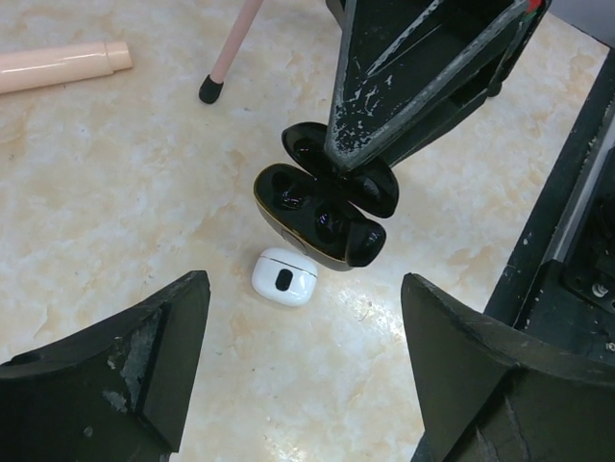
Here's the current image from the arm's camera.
Prompt: Find the distance between the spot at pixel (193, 130) and the spot at pixel (606, 344).
A: 30.5 cm B: 44.3 cm
Response: B

Prompt: Find the distance between the spot at pixel (430, 95) and the spot at pixel (148, 71).
A: 17.5 cm B: 37.0 cm
Response: B

Prompt: Find the distance between the spot at pixel (362, 260) and the spot at pixel (218, 269).
A: 7.8 cm B: 41.6 cm C: 23.8 cm D: 13.6 cm
Response: C

